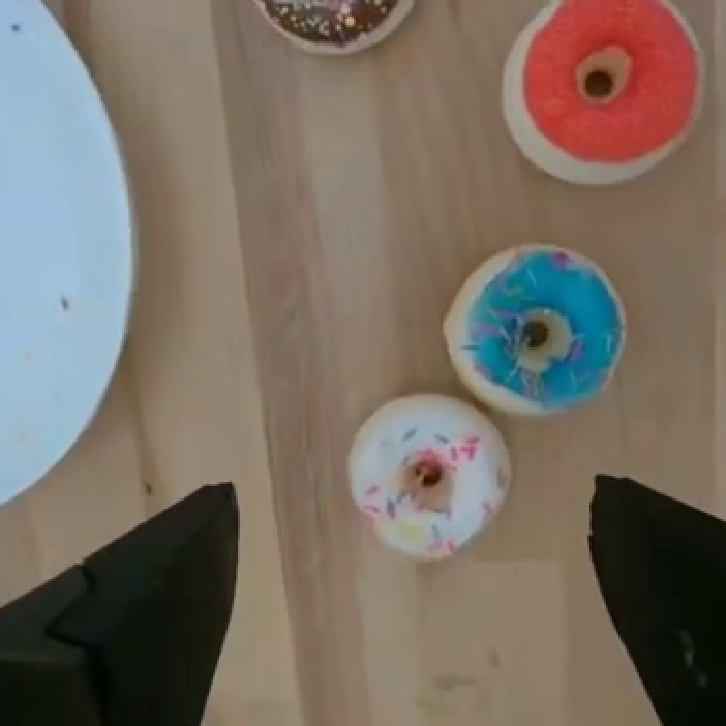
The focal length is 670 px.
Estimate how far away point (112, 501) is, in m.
0.237
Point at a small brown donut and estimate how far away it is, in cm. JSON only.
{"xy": [356, 29], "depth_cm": 17.8}
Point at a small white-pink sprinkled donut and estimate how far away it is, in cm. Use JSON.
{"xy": [431, 462], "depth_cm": 20.2}
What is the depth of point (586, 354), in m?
0.185
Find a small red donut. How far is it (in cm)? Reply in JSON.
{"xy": [605, 65], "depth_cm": 17.0}
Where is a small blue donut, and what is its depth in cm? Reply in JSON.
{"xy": [536, 319], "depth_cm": 19.1}
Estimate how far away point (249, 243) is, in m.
0.211
